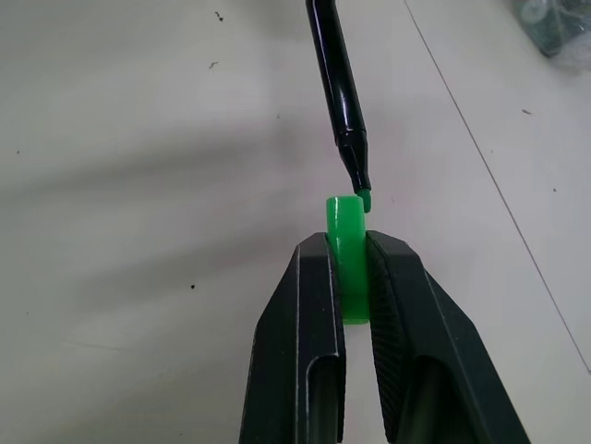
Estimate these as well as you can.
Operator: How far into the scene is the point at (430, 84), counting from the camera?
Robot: The camera is 10.4 inches from the point at (430, 84).
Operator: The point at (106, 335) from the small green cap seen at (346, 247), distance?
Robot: 4.1 inches or so.
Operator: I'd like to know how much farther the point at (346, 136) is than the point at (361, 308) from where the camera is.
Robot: Around 1.5 inches deeper.
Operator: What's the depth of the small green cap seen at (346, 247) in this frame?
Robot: 3.7 inches from the camera.
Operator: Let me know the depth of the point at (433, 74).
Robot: Approximately 10.6 inches.
